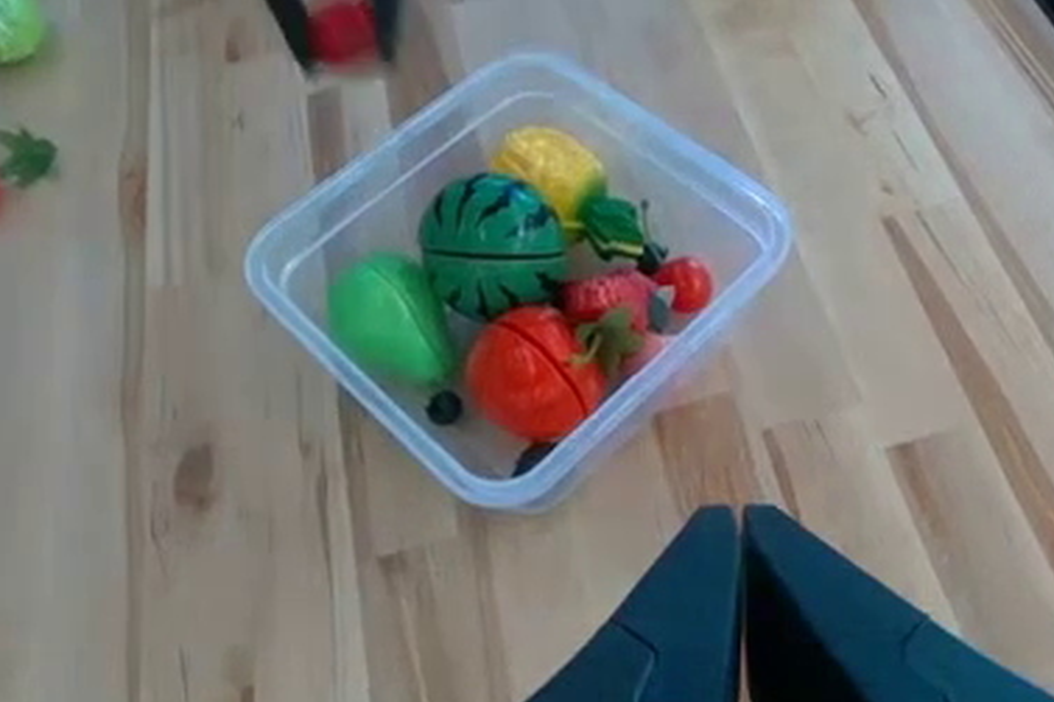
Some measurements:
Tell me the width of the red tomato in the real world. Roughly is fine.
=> 2 inches.
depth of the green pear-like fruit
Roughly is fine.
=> 15 inches.
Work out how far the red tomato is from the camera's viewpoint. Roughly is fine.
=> 14 inches.
